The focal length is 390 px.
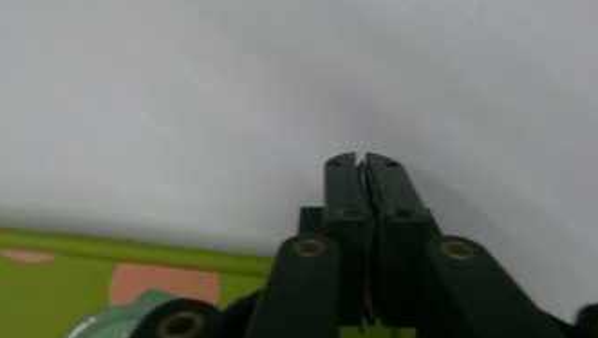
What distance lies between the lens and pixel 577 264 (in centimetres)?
12.2

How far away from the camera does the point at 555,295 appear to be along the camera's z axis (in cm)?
12.0

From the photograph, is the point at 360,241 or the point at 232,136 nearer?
the point at 360,241

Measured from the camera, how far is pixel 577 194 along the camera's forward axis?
12.8cm

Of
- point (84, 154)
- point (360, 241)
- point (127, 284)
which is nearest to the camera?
point (360, 241)

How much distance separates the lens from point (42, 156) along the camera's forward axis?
136 millimetres

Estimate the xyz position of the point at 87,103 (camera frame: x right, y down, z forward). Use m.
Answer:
(-0.074, -0.023, 0.141)

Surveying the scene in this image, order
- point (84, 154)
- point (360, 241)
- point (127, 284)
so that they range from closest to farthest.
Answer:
point (360, 241) → point (127, 284) → point (84, 154)

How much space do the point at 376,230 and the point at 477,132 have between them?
0.079 m

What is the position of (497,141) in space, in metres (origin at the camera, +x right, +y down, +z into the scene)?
(0.070, -0.009, 0.133)

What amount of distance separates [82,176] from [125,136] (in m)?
0.019

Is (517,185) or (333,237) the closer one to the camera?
(333,237)

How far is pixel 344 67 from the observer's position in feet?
0.465

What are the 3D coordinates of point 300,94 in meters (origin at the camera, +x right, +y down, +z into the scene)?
(0.001, -0.026, 0.140)

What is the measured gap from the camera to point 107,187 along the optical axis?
0.436ft

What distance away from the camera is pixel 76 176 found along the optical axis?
0.440 feet

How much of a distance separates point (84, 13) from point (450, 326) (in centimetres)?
16.1

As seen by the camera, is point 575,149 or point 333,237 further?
point 575,149

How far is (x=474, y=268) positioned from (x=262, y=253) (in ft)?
0.247

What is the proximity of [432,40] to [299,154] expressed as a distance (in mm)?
67

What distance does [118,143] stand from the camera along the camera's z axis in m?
0.137

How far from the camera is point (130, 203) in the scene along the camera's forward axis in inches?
5.16
